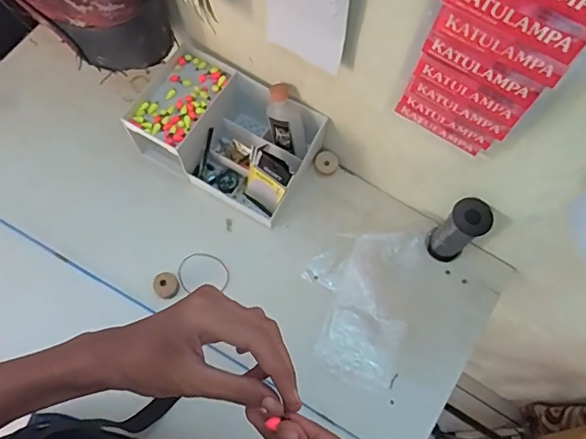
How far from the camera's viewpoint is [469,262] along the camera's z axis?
2.327ft

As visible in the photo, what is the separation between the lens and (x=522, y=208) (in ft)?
1.900

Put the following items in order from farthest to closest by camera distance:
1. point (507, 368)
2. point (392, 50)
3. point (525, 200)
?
point (507, 368) > point (525, 200) > point (392, 50)

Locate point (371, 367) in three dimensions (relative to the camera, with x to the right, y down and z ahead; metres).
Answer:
(0.102, 0.192, 0.655)

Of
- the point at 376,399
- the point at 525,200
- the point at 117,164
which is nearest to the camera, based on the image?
the point at 525,200

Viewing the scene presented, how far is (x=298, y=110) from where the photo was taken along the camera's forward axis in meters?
0.674

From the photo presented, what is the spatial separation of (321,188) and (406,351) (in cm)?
25.5

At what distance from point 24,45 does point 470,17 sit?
28.09 inches

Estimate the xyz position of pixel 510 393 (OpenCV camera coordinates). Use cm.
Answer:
(51.2, 41.0, 119.2)

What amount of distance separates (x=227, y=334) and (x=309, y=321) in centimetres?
37.4

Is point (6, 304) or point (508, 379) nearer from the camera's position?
point (6, 304)

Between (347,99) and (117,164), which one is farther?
(117,164)

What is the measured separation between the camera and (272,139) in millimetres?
700

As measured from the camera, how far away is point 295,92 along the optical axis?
661 millimetres

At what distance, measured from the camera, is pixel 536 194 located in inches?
21.49

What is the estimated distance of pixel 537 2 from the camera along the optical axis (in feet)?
1.064

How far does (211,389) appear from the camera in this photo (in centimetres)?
33.5

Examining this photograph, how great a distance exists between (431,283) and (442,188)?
14.1 cm

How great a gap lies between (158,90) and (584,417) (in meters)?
0.953

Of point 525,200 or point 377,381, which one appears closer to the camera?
point 525,200

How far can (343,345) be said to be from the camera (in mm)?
665

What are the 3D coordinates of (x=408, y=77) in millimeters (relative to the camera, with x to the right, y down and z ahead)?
(109, -133, 475)

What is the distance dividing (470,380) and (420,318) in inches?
29.74
